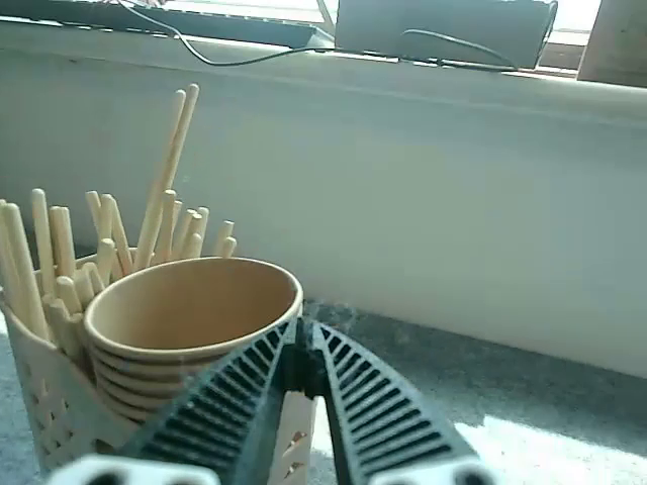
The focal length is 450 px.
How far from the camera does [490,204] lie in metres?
0.444

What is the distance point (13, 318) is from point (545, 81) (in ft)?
1.302

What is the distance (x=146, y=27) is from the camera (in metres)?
0.468

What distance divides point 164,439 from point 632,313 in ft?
1.569

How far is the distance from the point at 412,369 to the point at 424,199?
0.170 m

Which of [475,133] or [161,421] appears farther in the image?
[475,133]

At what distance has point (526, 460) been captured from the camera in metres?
0.349

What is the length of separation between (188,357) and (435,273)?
373 mm

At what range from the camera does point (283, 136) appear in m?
0.486

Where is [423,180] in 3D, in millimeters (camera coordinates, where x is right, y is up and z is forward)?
(88, 63, 457)

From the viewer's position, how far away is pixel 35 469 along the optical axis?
0.298 metres

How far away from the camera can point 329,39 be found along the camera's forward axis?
0.441 m

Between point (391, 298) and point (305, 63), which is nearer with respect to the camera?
point (305, 63)

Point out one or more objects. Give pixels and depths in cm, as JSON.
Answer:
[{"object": "pale wall", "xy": [455, 193], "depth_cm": 45.1}, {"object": "cups", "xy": [193, 302], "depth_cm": 22.3}]

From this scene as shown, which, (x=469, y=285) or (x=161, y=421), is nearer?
(x=161, y=421)

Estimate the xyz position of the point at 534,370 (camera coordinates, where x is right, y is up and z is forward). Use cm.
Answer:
(20.0, -12.8, 46.0)

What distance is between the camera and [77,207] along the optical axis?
2.022 ft

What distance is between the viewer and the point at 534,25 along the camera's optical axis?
0.362m
